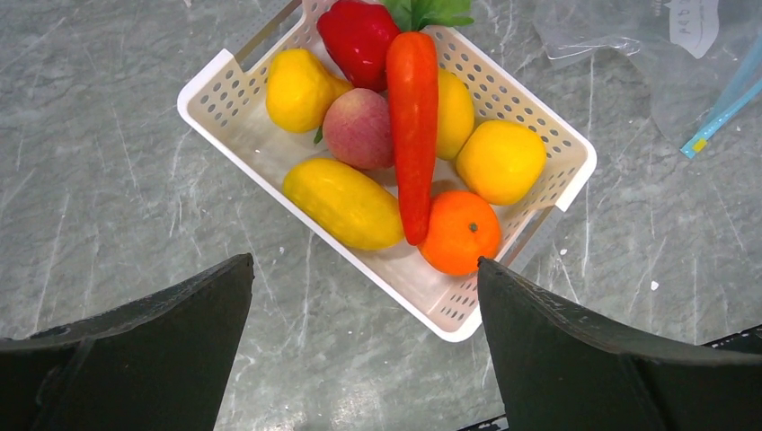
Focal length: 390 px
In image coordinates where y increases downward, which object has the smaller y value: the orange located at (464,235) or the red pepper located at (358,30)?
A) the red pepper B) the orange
A)
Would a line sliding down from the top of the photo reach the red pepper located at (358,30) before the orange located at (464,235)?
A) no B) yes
B)
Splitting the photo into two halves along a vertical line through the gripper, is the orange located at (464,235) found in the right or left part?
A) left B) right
B)
